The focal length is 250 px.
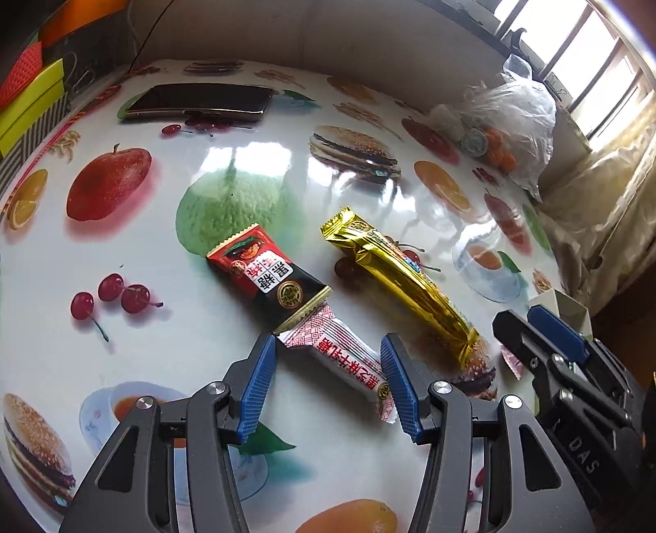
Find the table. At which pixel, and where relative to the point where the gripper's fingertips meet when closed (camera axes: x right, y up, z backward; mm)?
(172, 335), offset (-79, 4, 20)

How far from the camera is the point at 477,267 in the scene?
0.665 ft

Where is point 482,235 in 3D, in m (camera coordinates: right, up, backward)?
(0.166, 0.042, -0.229)

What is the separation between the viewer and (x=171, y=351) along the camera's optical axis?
0.11 meters

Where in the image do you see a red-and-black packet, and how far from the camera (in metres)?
(266,279), 0.126 metres

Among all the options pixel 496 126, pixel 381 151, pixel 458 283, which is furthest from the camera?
pixel 496 126

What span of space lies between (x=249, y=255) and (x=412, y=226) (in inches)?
5.19

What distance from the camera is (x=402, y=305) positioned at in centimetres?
16.0

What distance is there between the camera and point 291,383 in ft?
0.39

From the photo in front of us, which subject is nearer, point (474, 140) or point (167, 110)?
point (167, 110)

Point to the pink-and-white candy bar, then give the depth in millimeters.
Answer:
[345, 361], 117 millimeters

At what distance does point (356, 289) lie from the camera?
0.15m

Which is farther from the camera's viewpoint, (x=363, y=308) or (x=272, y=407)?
(x=363, y=308)

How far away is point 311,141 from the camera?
20.9 centimetres

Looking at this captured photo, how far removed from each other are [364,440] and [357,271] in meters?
0.10

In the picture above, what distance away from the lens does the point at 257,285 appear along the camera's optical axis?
124 millimetres

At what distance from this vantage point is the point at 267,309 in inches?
4.84

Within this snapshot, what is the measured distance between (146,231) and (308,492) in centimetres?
17.8

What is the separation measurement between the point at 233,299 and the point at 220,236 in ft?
0.14

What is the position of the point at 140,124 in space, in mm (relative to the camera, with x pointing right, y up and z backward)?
(-184, 150, -164)
